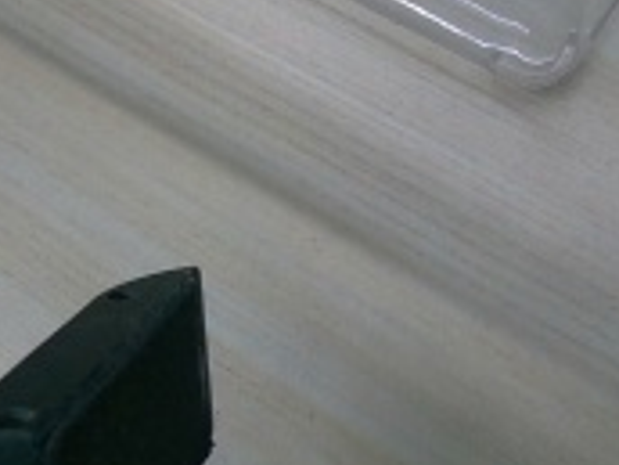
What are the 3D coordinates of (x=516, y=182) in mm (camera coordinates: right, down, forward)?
(37, -9, 137)

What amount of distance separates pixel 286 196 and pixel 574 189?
0.052 meters

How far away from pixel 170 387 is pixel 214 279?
0.196 feet

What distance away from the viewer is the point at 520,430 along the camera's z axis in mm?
123

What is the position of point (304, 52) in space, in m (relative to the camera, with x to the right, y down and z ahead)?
(0.000, -0.035, 0.156)

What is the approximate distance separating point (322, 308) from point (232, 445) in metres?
0.027

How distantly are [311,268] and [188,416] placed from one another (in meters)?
0.054

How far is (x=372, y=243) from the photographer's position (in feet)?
0.458

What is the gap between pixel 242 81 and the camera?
15.7 centimetres

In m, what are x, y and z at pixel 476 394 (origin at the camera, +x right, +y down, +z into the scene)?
(0.028, 0.027, 0.127)

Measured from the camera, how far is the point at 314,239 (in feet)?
0.468

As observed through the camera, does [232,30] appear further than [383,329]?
Yes

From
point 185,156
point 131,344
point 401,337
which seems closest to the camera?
point 131,344

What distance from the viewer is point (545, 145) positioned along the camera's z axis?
0.138m

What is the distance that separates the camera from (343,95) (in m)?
0.151

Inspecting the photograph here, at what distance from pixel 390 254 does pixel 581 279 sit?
3.4 cm

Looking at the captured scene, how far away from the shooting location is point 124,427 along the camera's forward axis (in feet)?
0.249

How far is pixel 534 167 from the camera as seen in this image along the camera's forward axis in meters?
0.137

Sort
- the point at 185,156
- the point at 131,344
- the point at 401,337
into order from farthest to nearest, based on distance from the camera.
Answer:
1. the point at 185,156
2. the point at 401,337
3. the point at 131,344

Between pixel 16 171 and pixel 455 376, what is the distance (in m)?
0.093

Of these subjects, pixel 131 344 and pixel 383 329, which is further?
pixel 383 329

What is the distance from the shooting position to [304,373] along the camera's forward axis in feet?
0.444

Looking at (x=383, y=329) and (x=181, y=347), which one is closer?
(x=181, y=347)
